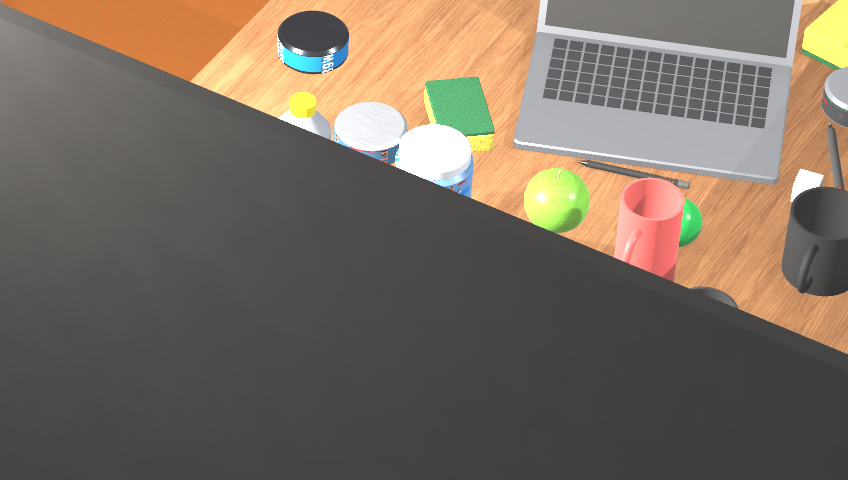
Need depth of the spot at column 712, row 11 from the camera.
Options: 12.6 ft | 7.7 ft
-> 12.6 ft
Please determine how far apart the mug at column 650, row 226 and the sponge at column 461, row 109 are.
Options: 0.2 ft | 0.4 ft | 1.1 ft | 0.6 ft
-> 1.1 ft
I'd like the distance from the camera to the can at column 313, row 42.
Options: 25.9 ft | 12.5 ft
-> 12.5 ft
What's the range from the camera to the mug at column 650, row 226?
Options: 11.5 ft | 5.7 ft | 22.9 ft
-> 11.5 ft
camera to the sponge at column 461, row 109 distance pls
Options: 8.4 ft | 17.9 ft | 26.3 ft | 12.3 ft
-> 12.3 ft
